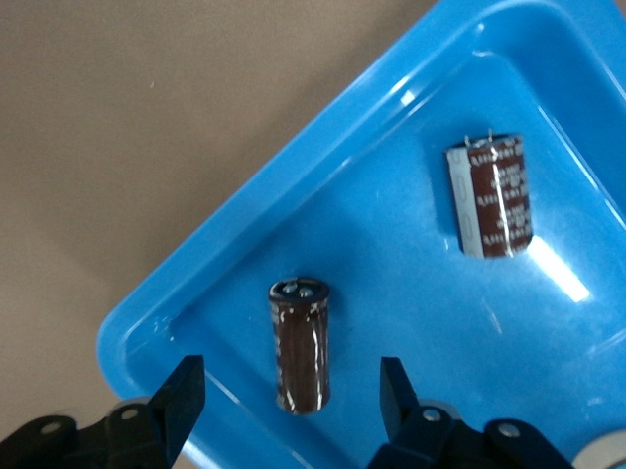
the surface at (167, 17) camera range (cm) = 16.8
the surface at (32, 100) range from camera (cm) = 18.4
depth at the surface at (367, 268) (cm) = 19.1
distance the surface at (244, 287) to the surface at (167, 17) (cm) = 12.9
real distance the surface at (138, 152) to the surface at (32, 100) (cm) = 5.5
distance the surface at (48, 255) to the surface at (367, 268) (cm) = 17.3
